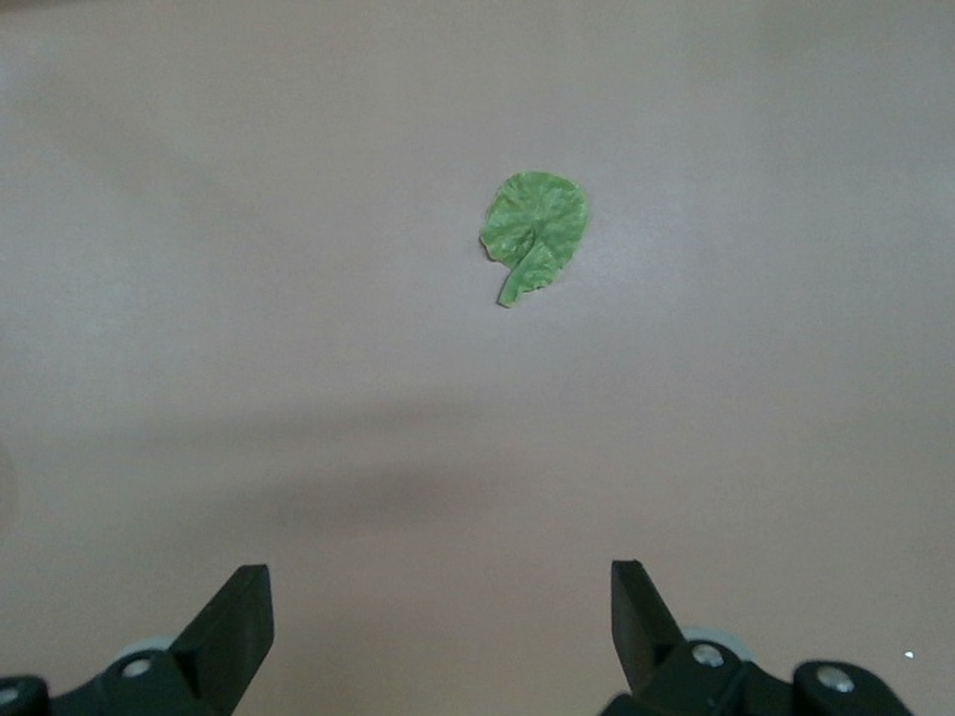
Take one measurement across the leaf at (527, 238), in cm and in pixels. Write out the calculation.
Real size ≈ 9.9 cm
Edges: (487, 216), (568, 261)
Size in the image = √((568 - 487)² + (261 - 216)²) = 93 px
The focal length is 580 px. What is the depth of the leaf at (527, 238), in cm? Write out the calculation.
Distance = focal length · real size / size in the image = 580 · 9.9 / 93 = 61.7 cm
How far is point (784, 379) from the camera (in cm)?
62.8
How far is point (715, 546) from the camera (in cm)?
64.3
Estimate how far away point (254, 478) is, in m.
0.638
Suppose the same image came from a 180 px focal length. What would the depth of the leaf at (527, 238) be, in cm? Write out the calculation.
Distance = focal length · real size / size in the image = 180 · 9.9 / 93 = 19.2 cm
